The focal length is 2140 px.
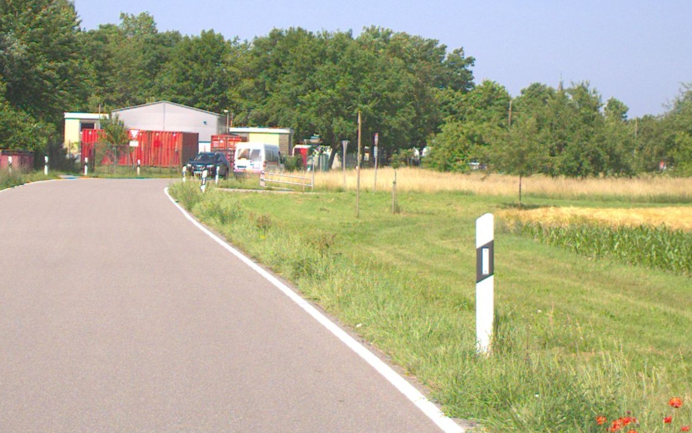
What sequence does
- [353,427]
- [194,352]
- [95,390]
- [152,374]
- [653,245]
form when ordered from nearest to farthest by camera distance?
[353,427] → [95,390] → [152,374] → [194,352] → [653,245]

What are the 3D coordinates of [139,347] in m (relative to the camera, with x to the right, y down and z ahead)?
(-1.67, 1.05, 17.20)

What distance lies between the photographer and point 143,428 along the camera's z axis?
39.8ft

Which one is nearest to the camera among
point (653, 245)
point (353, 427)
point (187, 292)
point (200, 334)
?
point (353, 427)

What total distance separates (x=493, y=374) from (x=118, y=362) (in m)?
3.28

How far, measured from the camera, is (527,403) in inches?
526

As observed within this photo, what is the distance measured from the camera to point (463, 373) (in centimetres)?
1430

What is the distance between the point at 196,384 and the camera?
1441 cm

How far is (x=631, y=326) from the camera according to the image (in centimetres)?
2944

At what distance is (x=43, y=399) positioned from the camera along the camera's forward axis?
13.4 metres

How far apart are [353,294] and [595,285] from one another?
1678 cm

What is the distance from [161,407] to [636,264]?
31.8 metres

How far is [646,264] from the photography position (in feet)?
143

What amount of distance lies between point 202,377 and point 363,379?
113cm

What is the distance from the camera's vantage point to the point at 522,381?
13507 millimetres

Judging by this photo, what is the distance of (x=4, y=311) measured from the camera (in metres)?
20.7

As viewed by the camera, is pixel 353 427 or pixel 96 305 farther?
pixel 96 305

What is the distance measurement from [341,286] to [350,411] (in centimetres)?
1020

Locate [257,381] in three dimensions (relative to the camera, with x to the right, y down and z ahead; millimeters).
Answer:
(-611, 1124, 14663)

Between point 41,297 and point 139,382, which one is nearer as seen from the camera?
point 139,382

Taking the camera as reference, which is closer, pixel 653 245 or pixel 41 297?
pixel 41 297

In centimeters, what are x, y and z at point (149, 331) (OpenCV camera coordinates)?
(-171, 100, 1866)

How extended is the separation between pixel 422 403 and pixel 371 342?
14.7 feet
